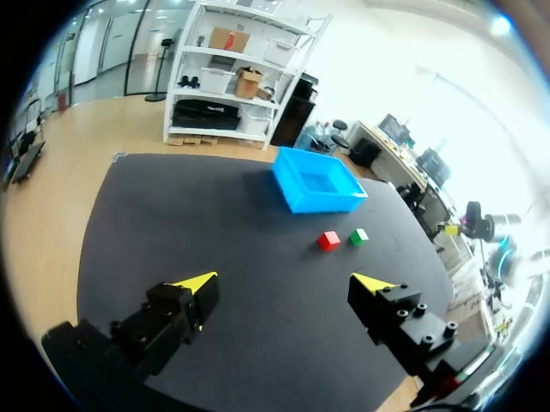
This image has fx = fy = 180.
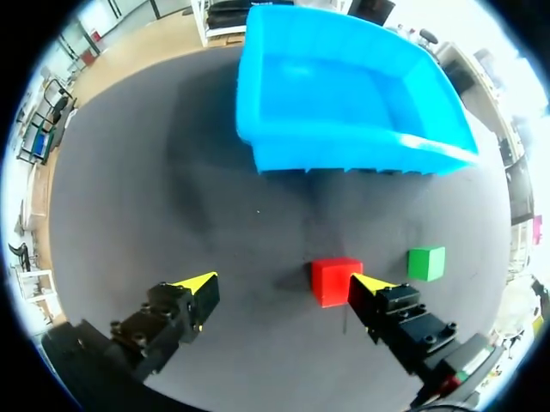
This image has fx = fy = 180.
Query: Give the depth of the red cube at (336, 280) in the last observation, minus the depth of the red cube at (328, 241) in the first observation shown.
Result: -0.245 m
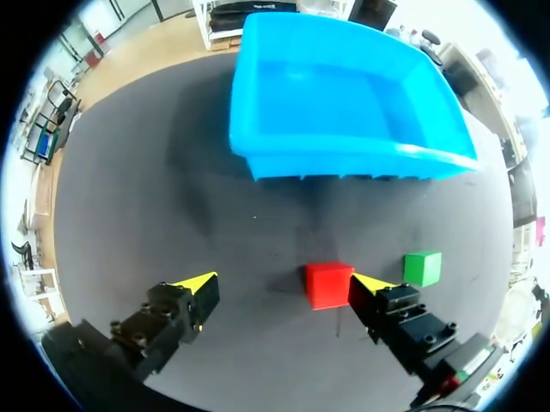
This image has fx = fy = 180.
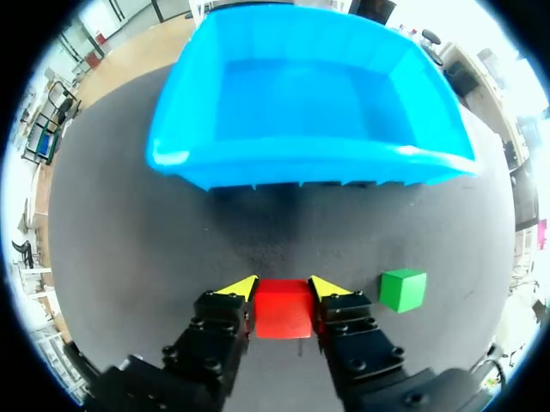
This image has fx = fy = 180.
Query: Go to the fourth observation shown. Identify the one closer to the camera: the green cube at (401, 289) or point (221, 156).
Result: point (221, 156)
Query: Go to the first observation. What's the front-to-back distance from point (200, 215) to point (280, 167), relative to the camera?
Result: approximately 0.136 m
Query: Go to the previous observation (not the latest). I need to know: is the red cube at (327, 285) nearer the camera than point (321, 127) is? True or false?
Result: true
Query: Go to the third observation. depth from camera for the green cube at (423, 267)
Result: approximately 0.121 m
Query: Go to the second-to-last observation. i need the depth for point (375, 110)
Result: approximately 0.161 m
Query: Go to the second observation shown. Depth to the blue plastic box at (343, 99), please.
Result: approximately 0.152 m
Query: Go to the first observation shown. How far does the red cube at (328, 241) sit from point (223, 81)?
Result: approximately 1.525 m
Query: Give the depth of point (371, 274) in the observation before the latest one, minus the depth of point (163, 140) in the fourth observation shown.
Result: 0.080 m
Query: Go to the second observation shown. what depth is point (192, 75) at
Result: approximately 0.148 m
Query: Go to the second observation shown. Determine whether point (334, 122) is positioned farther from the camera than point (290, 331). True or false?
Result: true
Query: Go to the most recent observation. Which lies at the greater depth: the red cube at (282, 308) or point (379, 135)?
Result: point (379, 135)
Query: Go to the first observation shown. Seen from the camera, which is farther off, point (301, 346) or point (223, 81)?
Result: point (223, 81)
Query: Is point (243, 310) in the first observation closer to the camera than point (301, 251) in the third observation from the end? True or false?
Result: false
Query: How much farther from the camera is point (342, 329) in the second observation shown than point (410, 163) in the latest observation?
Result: 0.062 m
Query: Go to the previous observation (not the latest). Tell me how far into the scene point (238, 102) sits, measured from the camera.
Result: approximately 0.078 m
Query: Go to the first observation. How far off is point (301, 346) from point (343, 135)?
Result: approximately 2.917 m
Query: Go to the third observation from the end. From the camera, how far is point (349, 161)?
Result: approximately 0.123 m
